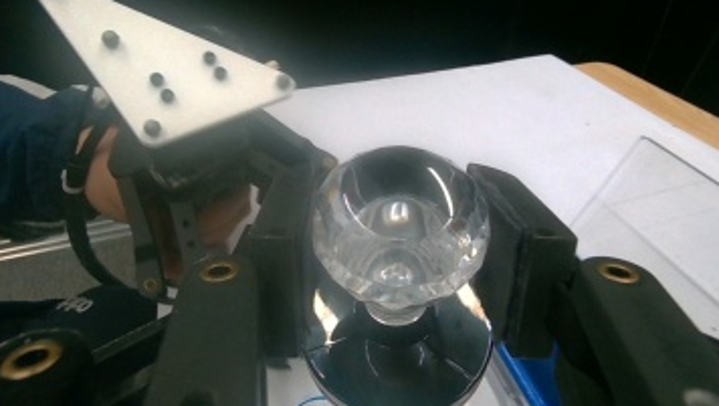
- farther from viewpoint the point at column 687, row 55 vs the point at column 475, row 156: the point at column 687, row 55
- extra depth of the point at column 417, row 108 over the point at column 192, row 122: 31.7cm
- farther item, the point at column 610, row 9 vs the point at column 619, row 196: the point at column 610, row 9
